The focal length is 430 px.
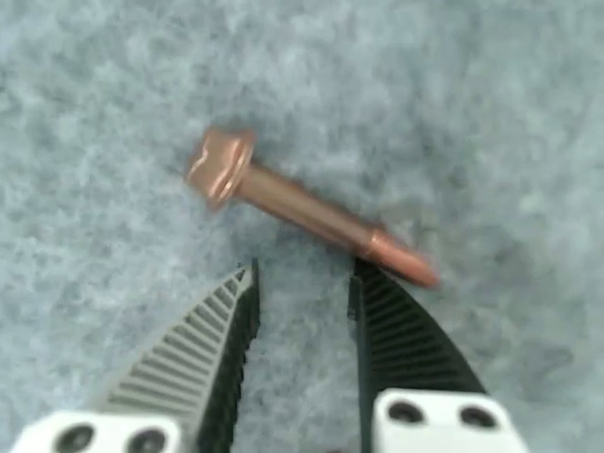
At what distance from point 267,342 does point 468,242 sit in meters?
0.07

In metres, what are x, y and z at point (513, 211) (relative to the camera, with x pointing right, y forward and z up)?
(0.060, 0.122, 0.005)

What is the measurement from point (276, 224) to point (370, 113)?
38 mm

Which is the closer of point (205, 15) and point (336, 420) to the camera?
point (205, 15)

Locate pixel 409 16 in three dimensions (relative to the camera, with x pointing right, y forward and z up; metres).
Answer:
(0.026, 0.103, 0.051)

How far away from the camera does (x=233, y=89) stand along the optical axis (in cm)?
10.4

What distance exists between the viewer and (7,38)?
0.10 metres

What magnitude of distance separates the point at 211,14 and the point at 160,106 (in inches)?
0.95

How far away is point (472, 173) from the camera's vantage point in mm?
116

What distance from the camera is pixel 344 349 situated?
0.426ft

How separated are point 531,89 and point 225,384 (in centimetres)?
10.6

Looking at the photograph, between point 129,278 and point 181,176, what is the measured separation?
3.2cm

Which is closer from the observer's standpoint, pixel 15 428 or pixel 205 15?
pixel 205 15

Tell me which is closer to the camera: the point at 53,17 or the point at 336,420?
the point at 53,17

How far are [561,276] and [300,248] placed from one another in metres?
0.08

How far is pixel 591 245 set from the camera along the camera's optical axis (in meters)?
0.13

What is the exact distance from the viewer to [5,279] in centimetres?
11.1

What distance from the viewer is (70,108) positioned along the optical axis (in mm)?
101

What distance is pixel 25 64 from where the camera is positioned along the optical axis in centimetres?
9.7

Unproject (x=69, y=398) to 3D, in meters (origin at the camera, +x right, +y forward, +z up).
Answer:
(-0.067, 0.124, -0.049)

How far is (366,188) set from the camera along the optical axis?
0.378 ft
